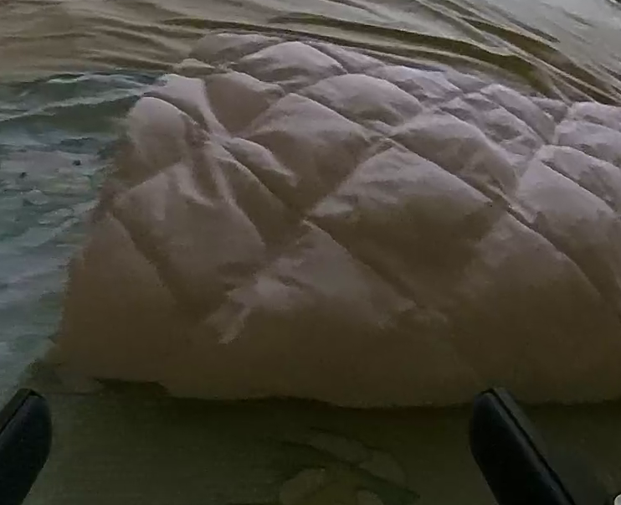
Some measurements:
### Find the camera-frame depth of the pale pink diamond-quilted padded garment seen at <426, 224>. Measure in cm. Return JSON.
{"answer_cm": 23.8}

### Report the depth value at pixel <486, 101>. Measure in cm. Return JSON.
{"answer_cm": 35.9}

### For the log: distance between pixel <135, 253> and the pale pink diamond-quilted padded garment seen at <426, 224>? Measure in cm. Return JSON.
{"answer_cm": 13.4}

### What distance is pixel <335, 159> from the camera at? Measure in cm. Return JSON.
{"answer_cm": 26.2}

